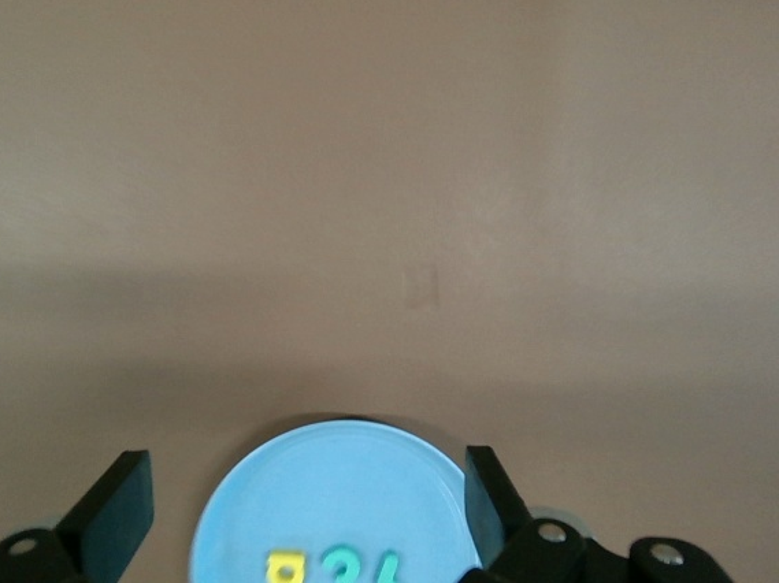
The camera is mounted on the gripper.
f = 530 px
Q1. Per the end effector's camera, does it need to go up or down to point at the blue plate at column 338, row 501?
A1. down

Q2. fingertips to the blue plate at column 338, row 501, forward component along the approach axis only? Give it in metres. Just the number.
A2. 0.186

Q3. What left-right shift would put the TCP in line with the blue plate at column 338, row 501? Give it in metres. Just the number. Count right as positive.
A3. 0.006

